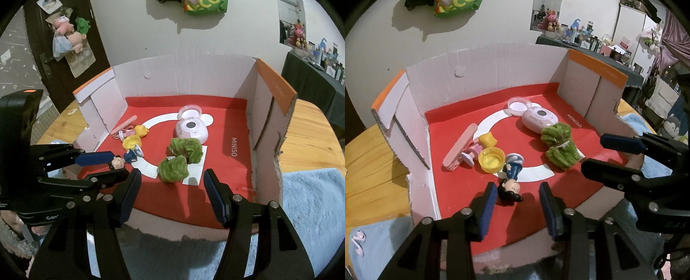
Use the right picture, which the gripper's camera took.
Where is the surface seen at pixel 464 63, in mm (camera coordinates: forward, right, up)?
(165, -75, 110)

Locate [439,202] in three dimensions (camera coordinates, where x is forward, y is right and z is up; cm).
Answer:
(12.1, -8.6, -6.7)

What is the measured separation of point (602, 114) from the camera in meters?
0.201

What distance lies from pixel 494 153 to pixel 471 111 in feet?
0.335

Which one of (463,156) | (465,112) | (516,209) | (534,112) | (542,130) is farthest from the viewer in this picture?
(465,112)

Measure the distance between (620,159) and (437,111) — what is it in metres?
0.292

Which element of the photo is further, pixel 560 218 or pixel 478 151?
pixel 478 151

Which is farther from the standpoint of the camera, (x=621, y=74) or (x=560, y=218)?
(x=621, y=74)

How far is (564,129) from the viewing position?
165mm

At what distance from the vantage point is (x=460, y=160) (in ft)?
0.503

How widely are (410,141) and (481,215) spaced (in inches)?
4.35

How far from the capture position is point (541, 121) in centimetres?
18.4

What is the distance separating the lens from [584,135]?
0.200 m

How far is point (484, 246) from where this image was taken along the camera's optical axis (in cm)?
9.4

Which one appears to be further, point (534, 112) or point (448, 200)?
point (534, 112)

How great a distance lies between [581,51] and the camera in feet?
2.394

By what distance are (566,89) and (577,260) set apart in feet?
0.930

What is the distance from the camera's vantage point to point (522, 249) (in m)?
0.086

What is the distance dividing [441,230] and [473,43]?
3.921ft

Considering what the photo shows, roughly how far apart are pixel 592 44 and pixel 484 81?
135.7 cm

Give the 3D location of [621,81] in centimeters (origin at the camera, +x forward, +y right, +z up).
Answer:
(14.3, 14.9, 8.9)

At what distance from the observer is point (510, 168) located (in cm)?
13.7

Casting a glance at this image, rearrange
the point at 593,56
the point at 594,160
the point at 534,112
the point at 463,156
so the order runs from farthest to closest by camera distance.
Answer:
the point at 593,56, the point at 534,112, the point at 463,156, the point at 594,160
